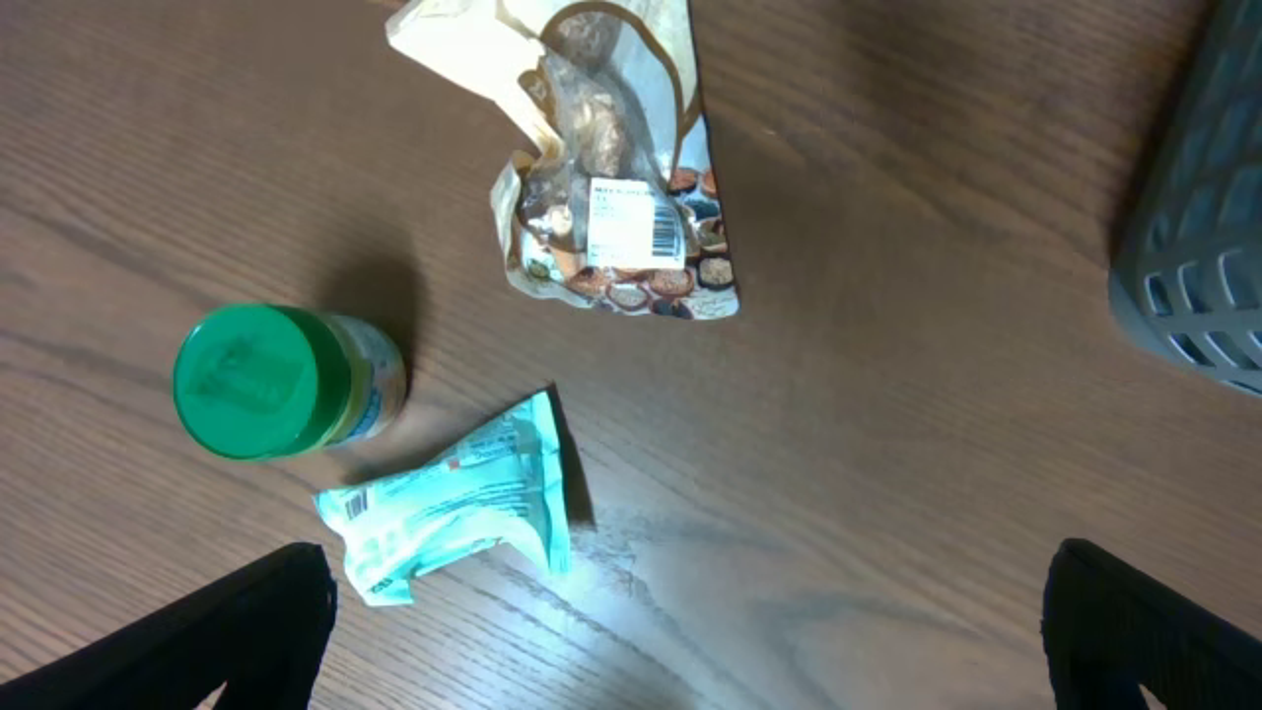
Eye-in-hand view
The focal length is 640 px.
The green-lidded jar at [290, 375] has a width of 6.0 centimeters.
